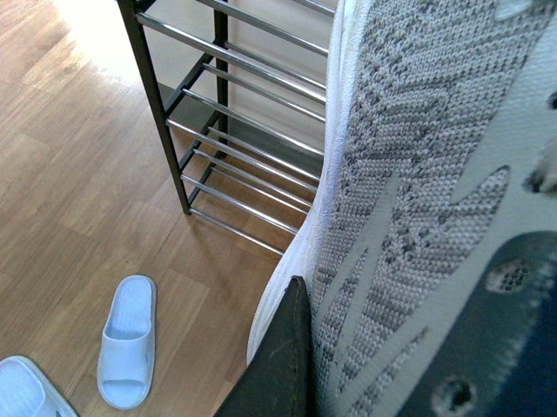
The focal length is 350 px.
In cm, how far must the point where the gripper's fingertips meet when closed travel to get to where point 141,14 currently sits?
33.7

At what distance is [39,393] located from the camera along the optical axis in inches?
21.82

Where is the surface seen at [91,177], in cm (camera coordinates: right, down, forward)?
(-39.5, -7.4, 73.3)

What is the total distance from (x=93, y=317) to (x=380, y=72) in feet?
2.220

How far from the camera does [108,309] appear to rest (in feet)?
2.053

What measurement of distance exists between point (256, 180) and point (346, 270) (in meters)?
0.690

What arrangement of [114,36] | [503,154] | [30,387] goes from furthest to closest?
1. [114,36]
2. [30,387]
3. [503,154]

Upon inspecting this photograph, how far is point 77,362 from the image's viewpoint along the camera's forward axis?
583mm

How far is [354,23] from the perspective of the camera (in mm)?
99

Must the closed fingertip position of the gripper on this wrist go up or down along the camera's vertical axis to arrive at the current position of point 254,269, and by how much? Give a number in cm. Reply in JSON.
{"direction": "down", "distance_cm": 9.3}

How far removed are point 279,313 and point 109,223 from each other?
0.702m

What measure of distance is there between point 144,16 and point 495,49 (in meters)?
0.351

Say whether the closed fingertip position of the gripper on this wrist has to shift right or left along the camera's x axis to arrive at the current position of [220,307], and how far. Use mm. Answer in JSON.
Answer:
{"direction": "left", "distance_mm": 117}

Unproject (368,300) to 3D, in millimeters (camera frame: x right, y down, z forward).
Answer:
(18, 17, 68)

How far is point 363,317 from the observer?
0.067m

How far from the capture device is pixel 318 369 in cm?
7.1

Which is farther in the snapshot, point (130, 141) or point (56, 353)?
point (130, 141)

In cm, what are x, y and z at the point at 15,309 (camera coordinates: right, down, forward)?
(-46.2, 17.1, 60.6)

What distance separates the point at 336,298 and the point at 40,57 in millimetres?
1061

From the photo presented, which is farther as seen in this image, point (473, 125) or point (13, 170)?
point (13, 170)

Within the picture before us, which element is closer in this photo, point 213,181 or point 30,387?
point 30,387

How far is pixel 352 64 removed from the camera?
9.7 centimetres

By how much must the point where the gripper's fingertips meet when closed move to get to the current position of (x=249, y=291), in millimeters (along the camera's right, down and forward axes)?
(-64, 132, 575)

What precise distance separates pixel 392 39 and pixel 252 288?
2.064ft

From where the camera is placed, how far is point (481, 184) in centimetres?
5.9

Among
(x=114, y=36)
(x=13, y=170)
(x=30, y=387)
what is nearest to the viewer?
(x=30, y=387)

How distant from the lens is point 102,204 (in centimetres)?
71.0
